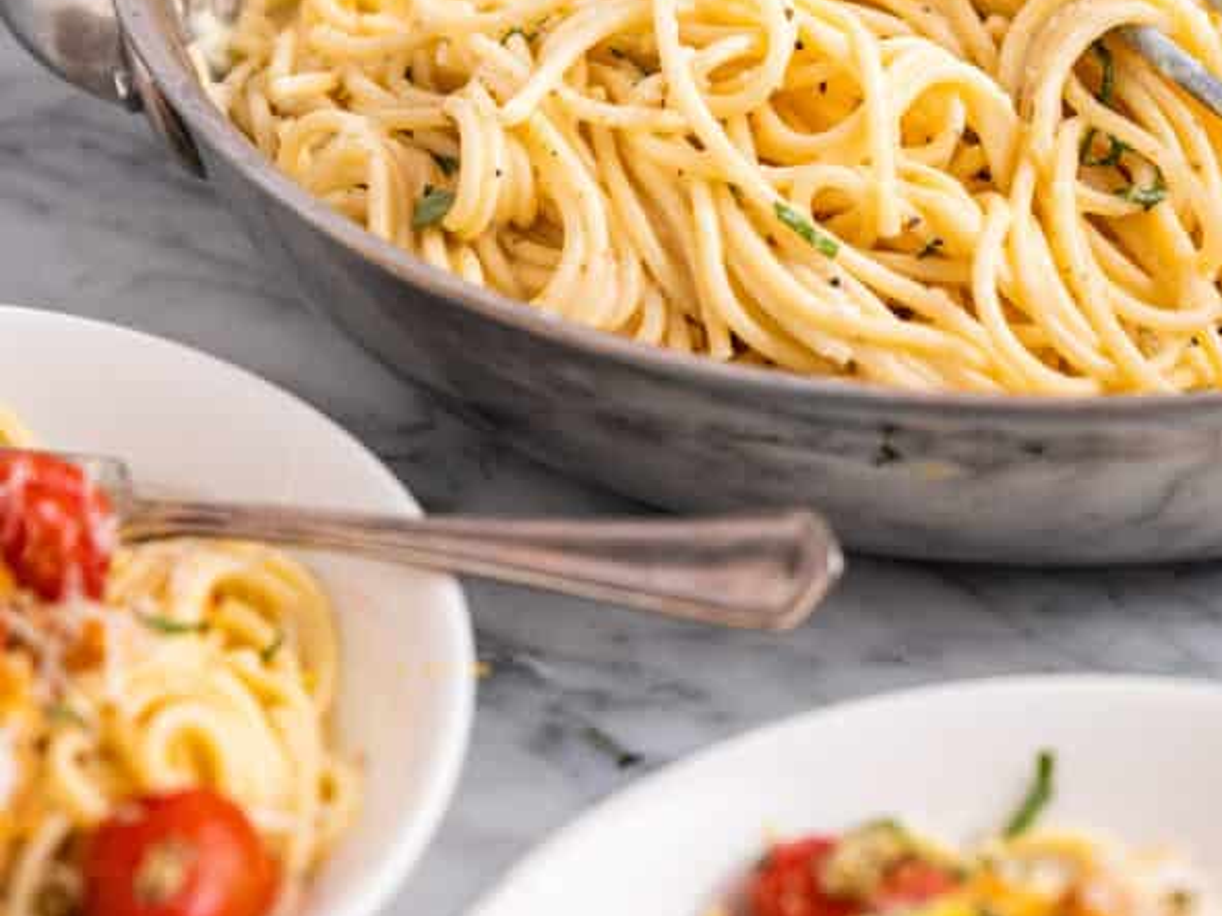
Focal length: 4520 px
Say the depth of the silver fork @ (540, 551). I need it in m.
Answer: about 0.810 metres
